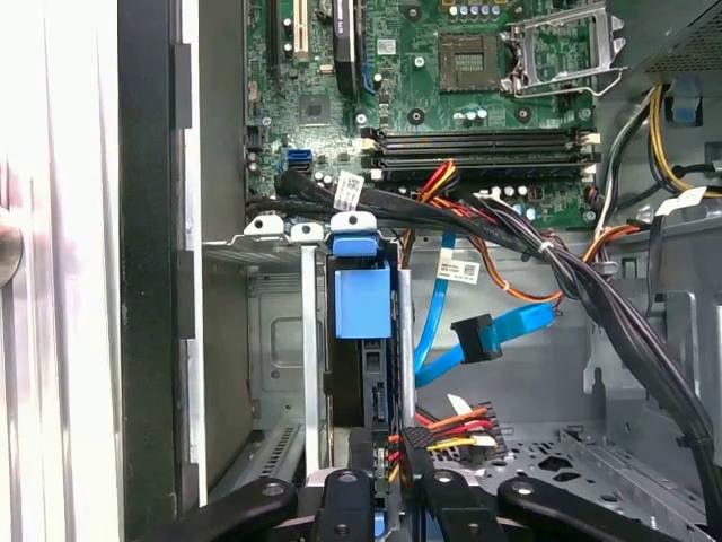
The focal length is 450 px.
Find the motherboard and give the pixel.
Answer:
(451, 67)

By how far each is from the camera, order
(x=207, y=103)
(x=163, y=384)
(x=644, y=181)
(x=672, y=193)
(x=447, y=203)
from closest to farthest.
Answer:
(x=163, y=384), (x=207, y=103), (x=447, y=203), (x=672, y=193), (x=644, y=181)

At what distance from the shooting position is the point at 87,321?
335mm

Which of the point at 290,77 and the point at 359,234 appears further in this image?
the point at 290,77

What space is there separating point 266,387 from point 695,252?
10.73 inches

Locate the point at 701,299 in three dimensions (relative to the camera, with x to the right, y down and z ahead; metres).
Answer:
(0.169, 0.012, 0.218)

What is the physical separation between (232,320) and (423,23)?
0.24 metres

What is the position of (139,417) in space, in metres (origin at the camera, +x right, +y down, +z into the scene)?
(-0.076, 0.049, 0.154)

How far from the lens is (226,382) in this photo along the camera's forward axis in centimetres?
25.8

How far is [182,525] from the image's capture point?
3.74 inches

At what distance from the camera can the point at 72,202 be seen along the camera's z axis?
337 mm

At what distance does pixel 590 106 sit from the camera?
31.2cm

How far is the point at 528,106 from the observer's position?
314mm

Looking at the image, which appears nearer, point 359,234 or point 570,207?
point 359,234

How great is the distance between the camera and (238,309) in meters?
0.30

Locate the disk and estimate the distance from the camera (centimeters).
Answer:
[363, 299], 17.2 centimeters

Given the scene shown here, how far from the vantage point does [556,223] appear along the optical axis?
0.31 m

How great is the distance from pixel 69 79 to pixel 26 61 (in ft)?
0.11

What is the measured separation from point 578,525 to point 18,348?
38.8cm
